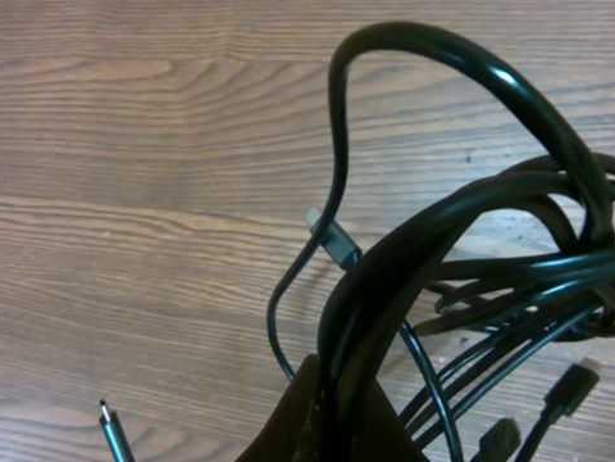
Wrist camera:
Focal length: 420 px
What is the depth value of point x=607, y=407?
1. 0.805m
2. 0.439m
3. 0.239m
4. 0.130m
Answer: 3
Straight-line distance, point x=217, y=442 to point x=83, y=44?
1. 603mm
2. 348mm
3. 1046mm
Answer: 2
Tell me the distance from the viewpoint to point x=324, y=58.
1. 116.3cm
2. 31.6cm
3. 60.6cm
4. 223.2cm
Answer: 2
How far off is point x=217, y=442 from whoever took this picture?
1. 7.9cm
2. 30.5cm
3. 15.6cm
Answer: 2
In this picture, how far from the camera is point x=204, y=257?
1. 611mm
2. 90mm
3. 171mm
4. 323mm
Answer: 4
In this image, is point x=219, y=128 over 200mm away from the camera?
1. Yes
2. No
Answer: 1
